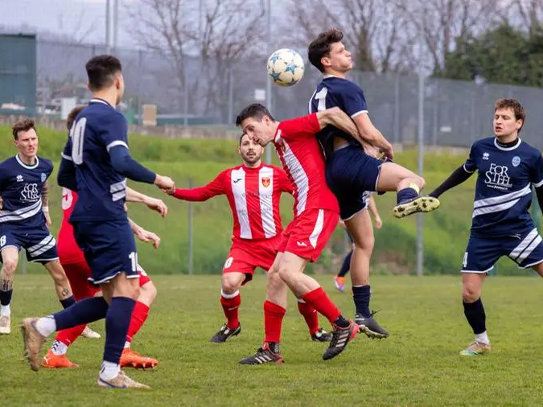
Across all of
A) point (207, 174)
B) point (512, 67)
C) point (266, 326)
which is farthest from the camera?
point (512, 67)

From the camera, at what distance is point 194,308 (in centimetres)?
2590

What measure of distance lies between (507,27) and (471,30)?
11.4 ft

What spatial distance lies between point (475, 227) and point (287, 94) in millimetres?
33267

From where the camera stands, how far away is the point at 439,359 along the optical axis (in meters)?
16.6

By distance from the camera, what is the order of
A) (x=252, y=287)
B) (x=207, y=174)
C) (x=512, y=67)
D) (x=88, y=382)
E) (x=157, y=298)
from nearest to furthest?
(x=88, y=382)
(x=157, y=298)
(x=252, y=287)
(x=207, y=174)
(x=512, y=67)

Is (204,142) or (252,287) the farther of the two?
(204,142)

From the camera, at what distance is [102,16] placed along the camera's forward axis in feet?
157

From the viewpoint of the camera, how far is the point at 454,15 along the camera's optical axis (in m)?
57.1

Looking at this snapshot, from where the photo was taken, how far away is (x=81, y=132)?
12.8 m

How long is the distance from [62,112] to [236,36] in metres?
4.69

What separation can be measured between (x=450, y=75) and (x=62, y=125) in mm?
14656

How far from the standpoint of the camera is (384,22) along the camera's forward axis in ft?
176

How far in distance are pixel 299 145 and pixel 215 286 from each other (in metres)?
19.5

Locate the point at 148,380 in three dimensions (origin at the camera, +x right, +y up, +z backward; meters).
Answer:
(-0.80, -1.15, -13.70)

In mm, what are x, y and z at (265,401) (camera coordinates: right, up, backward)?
(-32, -1137, -12134)

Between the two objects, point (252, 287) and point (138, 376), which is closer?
point (138, 376)

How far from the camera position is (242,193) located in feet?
63.9

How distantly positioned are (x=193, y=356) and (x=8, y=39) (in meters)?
31.1

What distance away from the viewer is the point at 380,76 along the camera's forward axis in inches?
2050

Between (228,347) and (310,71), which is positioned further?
(310,71)

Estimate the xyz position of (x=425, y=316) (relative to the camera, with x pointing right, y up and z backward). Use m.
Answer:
(1.79, -1.32, -24.69)

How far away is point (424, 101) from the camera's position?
172 ft
